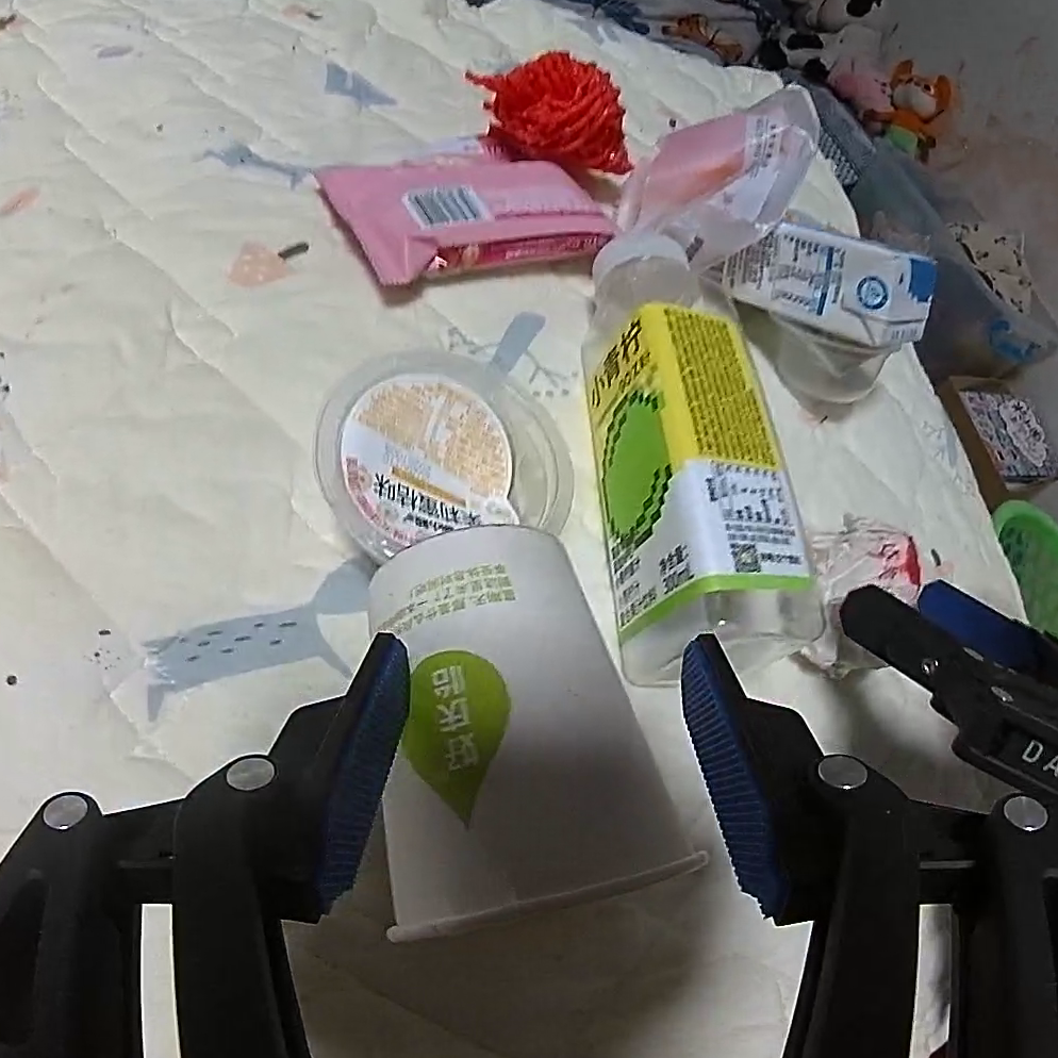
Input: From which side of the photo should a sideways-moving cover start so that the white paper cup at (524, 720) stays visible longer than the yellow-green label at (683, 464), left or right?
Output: right
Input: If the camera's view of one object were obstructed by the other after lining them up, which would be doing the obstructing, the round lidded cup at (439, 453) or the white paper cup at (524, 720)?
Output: the white paper cup
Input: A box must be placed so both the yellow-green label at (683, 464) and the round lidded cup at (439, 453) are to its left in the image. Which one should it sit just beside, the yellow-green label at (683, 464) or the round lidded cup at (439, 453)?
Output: the yellow-green label
